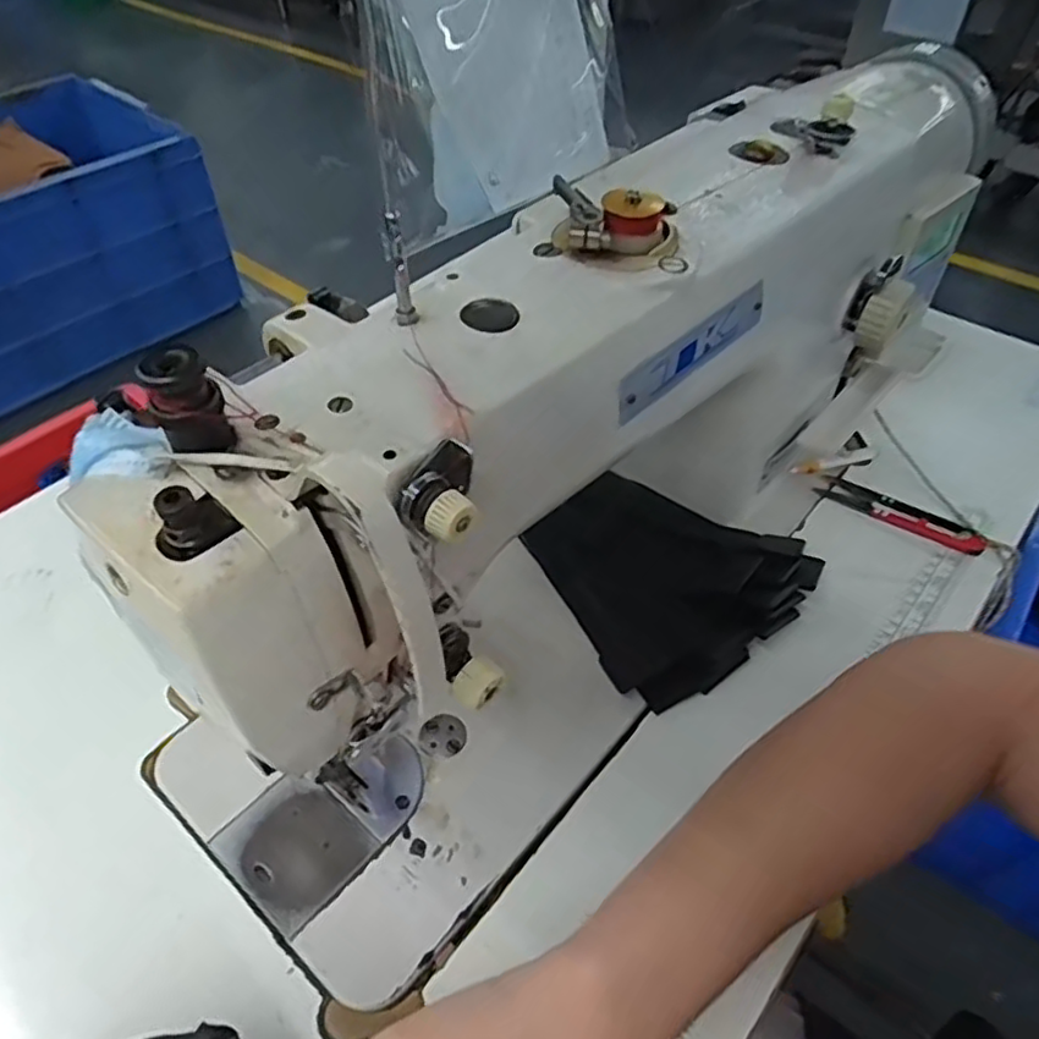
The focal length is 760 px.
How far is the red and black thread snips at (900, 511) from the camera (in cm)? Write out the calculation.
Edges: (818, 487), (984, 552)
Actual size ≈ 11.5 cm
Size in pixels = √((984 - 818)² + (552 - 487)²) = 178 px
Depth = focal length · actual size / size in pixels = 760 · 11.5 / 178 = 49.1 cm
